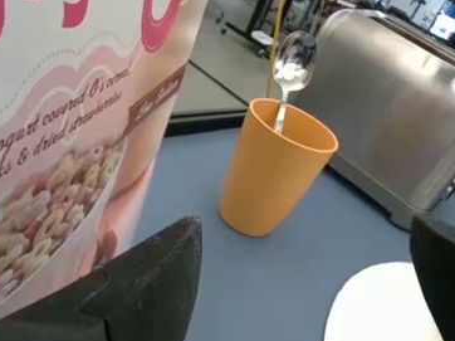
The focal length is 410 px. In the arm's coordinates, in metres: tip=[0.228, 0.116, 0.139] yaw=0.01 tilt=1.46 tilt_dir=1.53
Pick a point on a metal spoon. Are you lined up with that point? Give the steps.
Metal spoon: at (290, 63)
Where the gripper would land, going straight down: below the image
Error right in the image ≈ 0.016 m
Error up in the image ≈ 0.271 m
Image right, in the arm's axes = (cos(yaw), sin(yaw)) = (cos(0.01), sin(0.01)) = (1.000, 0.010)
Image up, in the arm's axes = (-sin(yaw), cos(yaw)) = (-0.010, 1.000)
Move = error right × image right + error up × image up = 0.016 × (1.000, 0.010) + 0.271 × (-0.010, 1.000) = (0.013, 0.271) m
Target = tip + move = (0.228, 0.116) + (0.013, 0.271) = (0.241, 0.387) m
Length of the move = √(0.013² + 0.271²) = 0.271 m
Lined up (within 0.02 m)? 0.271 ≥ 0.02, so no
